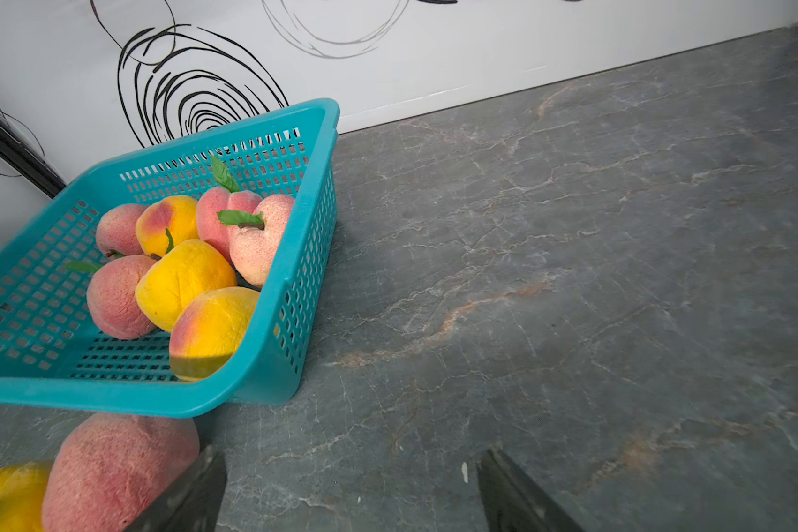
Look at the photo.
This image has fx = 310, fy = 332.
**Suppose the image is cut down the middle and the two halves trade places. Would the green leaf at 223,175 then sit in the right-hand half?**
Yes

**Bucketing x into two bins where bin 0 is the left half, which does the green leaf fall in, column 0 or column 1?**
Column 0

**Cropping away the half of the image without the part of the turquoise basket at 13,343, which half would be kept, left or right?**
Left

